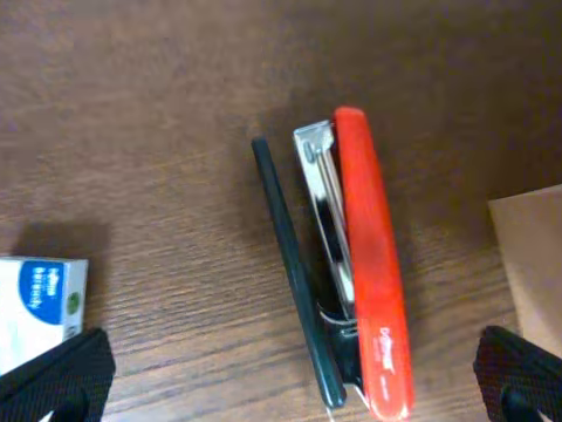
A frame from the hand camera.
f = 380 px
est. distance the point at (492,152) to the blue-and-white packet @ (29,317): 17.6 cm
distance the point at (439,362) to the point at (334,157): 8.7 cm
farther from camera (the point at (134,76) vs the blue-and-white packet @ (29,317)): the point at (134,76)
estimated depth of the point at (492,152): 14.3 cm
